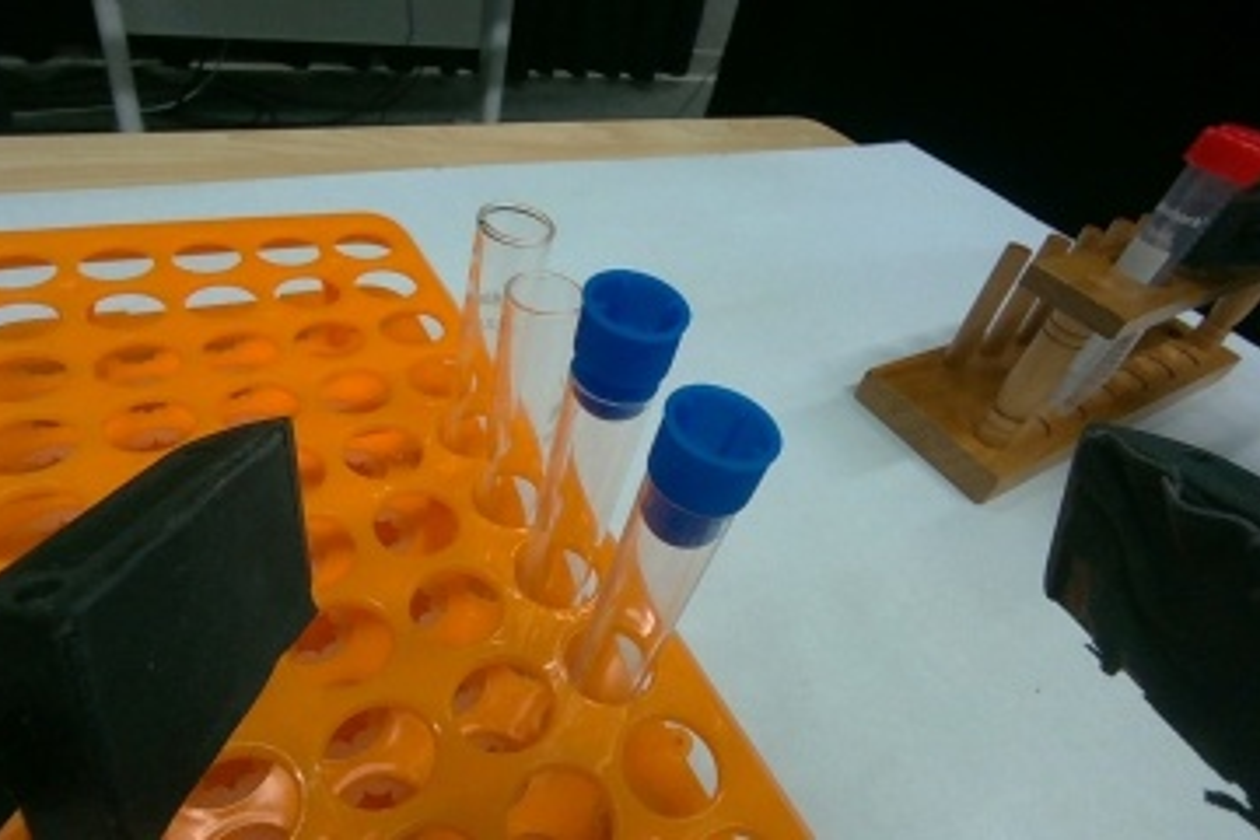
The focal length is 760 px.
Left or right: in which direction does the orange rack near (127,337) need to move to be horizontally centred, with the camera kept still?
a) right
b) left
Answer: a
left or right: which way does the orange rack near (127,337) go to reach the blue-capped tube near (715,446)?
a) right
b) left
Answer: a
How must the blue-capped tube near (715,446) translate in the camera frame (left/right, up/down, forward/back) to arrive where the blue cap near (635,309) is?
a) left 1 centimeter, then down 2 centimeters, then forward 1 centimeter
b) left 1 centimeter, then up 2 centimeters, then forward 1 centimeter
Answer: b
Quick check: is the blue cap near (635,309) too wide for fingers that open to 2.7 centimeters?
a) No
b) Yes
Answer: a
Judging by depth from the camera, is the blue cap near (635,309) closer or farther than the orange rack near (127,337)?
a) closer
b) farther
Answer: a
